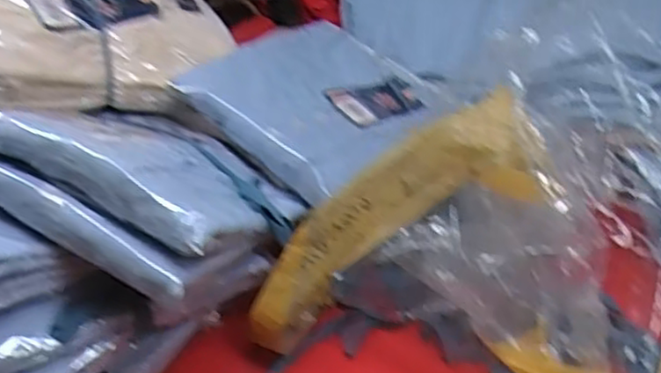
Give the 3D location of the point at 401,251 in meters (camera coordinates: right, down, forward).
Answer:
(0.047, 0.042, 0.462)

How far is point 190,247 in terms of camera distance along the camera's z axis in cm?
41.1

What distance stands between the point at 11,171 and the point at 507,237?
1.091 feet

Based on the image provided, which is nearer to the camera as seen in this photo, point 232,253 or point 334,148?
point 232,253

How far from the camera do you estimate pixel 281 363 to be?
0.555 metres

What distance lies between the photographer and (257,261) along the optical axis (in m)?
0.541

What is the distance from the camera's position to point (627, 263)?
470 millimetres

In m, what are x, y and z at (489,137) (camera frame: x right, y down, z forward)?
(0.099, -0.030, 0.437)

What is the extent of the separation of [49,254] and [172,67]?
0.238 m

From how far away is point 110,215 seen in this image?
43.6 centimetres

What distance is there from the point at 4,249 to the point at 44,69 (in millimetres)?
179

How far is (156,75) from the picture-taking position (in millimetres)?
611

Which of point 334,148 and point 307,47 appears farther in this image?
point 307,47

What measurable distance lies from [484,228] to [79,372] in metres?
0.293

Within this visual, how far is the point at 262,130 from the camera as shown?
1.915 ft

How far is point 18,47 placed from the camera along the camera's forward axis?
540mm

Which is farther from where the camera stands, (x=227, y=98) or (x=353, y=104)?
(x=353, y=104)

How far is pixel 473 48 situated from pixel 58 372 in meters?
0.516

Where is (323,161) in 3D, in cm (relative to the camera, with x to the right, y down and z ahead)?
(-0.6, -2.1, 58.1)

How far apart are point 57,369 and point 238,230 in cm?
14.8

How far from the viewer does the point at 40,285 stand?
45.7 centimetres

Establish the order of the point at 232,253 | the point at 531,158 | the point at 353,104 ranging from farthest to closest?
1. the point at 353,104
2. the point at 232,253
3. the point at 531,158

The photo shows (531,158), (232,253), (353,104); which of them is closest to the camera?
(531,158)
